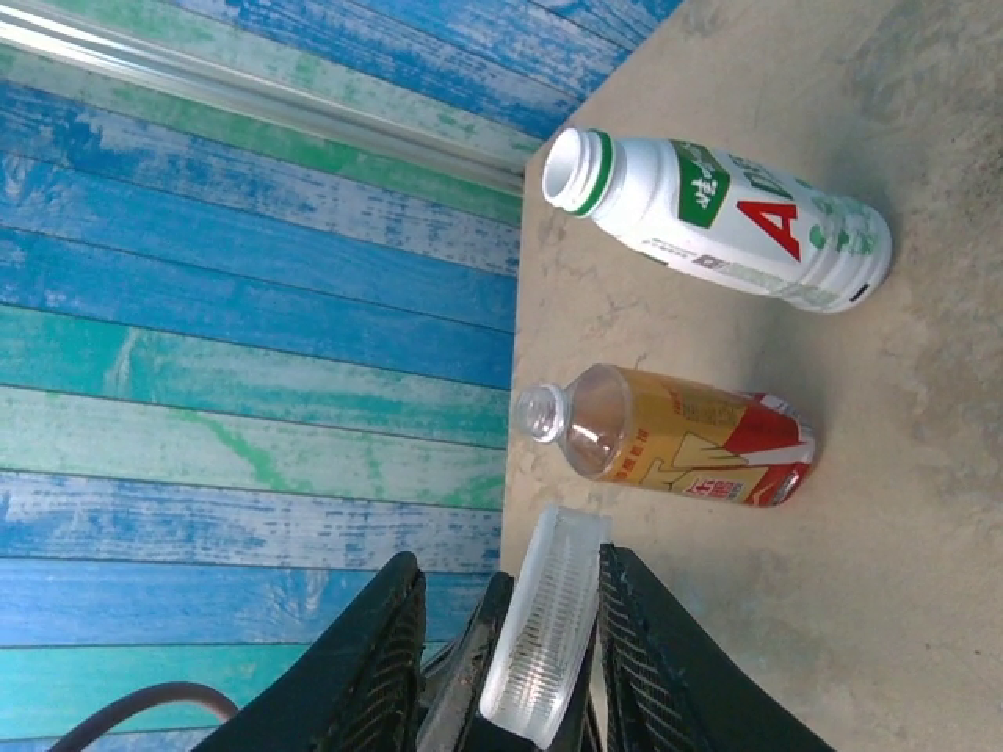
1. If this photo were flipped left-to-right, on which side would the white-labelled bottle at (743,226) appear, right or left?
left
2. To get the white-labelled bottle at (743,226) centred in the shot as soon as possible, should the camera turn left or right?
right
